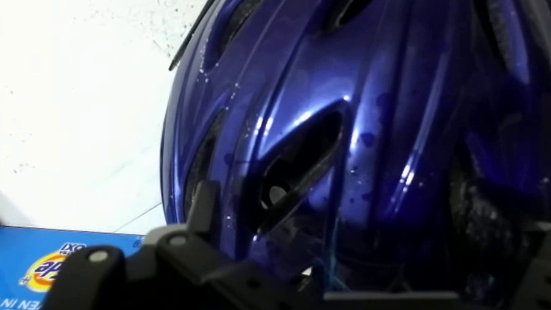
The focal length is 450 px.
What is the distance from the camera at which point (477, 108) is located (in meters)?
0.153

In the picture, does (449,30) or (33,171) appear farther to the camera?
(33,171)

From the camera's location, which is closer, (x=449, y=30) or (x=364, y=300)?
(x=364, y=300)

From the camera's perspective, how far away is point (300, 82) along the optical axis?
0.520ft

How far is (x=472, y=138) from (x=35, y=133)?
32.9 cm

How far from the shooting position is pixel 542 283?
94mm

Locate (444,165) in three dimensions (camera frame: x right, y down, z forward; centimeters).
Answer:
(5.5, 0.3, 14.9)

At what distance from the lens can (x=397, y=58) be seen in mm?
148

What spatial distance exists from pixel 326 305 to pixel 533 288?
42mm

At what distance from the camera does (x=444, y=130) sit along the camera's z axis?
0.484 ft

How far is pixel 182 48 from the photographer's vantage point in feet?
0.964

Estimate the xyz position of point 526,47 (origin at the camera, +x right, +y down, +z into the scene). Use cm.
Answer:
(8.9, -3.8, 16.1)

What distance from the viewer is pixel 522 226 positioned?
0.136 meters

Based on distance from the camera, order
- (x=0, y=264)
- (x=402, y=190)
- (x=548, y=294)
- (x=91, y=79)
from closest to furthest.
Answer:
(x=548, y=294) < (x=402, y=190) < (x=91, y=79) < (x=0, y=264)

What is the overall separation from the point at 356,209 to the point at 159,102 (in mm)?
211

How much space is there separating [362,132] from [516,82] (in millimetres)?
61

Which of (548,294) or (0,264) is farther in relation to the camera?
(0,264)

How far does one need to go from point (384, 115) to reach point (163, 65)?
0.653 feet

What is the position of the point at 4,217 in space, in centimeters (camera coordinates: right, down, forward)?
(-25.6, 5.9, 41.5)

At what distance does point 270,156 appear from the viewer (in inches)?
6.39

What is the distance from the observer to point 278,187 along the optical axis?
16.9 cm

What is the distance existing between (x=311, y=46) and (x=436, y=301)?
96 mm

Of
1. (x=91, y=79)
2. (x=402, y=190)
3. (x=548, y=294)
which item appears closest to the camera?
(x=548, y=294)
